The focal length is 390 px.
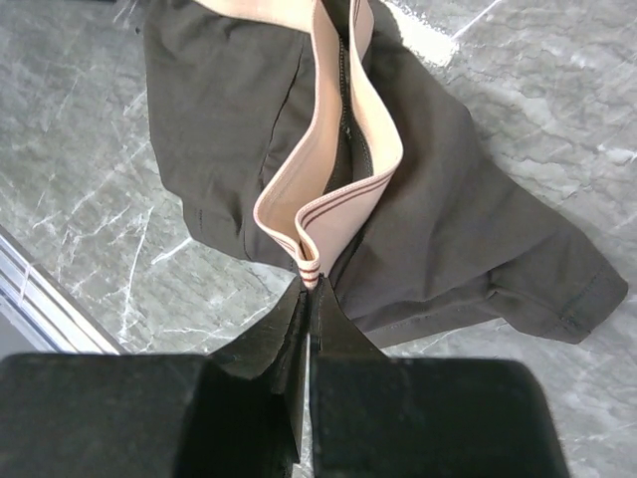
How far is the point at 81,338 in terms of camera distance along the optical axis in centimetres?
38.8

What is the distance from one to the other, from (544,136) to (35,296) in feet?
1.55

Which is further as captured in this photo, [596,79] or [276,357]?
[596,79]

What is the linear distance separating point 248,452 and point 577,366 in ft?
0.73

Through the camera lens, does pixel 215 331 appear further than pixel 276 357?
Yes

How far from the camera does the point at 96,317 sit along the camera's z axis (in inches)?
14.60

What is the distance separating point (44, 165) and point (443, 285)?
358 mm

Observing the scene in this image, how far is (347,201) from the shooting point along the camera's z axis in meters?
0.15

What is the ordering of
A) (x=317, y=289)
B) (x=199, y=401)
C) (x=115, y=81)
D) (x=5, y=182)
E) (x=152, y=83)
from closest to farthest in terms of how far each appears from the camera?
(x=199, y=401) → (x=317, y=289) → (x=152, y=83) → (x=115, y=81) → (x=5, y=182)

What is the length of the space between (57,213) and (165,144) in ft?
0.57

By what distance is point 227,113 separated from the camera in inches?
9.64

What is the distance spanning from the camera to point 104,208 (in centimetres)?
33.0

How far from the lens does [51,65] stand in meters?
0.31

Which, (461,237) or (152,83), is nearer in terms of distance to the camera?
(461,237)

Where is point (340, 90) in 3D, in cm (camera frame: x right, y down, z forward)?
(0.7, -7.3, 19.5)

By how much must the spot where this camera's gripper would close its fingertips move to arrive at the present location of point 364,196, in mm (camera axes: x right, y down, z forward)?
(21, -34, 6)

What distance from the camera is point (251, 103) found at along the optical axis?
0.782ft

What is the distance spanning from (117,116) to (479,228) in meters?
0.27

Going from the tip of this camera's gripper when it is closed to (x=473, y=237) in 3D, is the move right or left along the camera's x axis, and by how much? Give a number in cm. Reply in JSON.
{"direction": "right", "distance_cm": 7.7}

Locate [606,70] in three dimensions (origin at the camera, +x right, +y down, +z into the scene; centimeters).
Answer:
(12.9, -7.7, 17.7)

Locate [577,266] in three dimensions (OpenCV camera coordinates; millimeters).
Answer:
(123, 14, 190)

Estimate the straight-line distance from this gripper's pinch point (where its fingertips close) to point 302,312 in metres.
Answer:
0.04

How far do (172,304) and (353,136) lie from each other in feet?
0.71

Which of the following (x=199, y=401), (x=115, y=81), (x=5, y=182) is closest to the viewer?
(x=199, y=401)

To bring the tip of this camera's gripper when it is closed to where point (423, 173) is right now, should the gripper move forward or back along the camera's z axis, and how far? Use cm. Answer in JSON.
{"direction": "forward", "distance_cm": 3.5}

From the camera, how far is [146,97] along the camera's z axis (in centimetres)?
28.4

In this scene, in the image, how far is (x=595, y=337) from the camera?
20.6 centimetres
